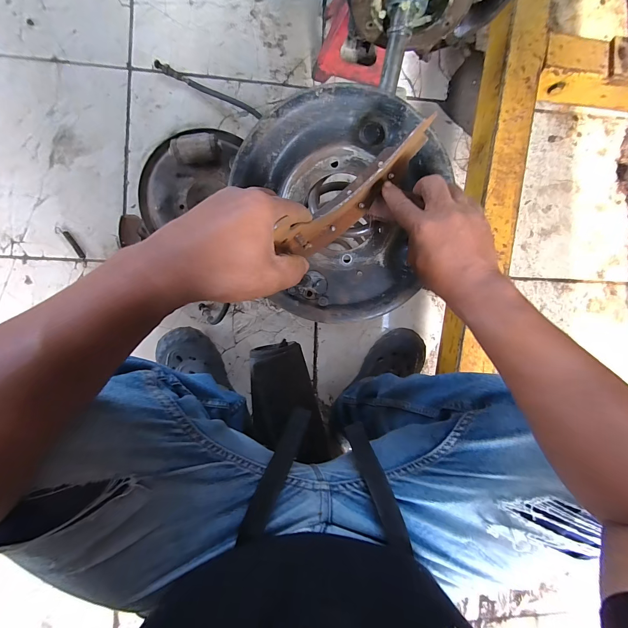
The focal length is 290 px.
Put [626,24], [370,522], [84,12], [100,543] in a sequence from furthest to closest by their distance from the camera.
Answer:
[626,24] > [84,12] > [370,522] > [100,543]

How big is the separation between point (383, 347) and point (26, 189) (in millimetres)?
789

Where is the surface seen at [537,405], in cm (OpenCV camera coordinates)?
(18.8, 7.7, 24.7)

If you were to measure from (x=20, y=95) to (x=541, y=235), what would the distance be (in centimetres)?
115.7

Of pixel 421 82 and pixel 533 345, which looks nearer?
pixel 533 345

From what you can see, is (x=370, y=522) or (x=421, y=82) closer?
(x=370, y=522)

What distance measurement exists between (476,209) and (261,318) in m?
0.46

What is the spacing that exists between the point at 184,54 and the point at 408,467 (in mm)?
851

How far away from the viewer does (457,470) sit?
1.015 feet

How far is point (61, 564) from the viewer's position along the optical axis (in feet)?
0.70

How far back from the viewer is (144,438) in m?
0.25

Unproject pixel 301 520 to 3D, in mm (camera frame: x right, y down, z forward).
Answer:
(-13, 224, 318)

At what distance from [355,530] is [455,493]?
113 millimetres

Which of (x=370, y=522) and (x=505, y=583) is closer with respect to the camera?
(x=370, y=522)

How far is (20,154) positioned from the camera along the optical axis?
0.58m

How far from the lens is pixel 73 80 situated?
0.59 metres

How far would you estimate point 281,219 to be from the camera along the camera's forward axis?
0.716 ft

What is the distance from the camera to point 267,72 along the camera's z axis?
0.63 metres

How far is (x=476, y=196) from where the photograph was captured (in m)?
0.52

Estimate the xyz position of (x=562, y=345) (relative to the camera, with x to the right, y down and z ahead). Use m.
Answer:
(0.208, 0.026, 0.246)

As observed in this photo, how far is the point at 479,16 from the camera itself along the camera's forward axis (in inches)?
15.36

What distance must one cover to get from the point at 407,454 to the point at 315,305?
20.8 centimetres

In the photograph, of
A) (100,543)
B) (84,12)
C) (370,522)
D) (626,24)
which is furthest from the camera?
(626,24)
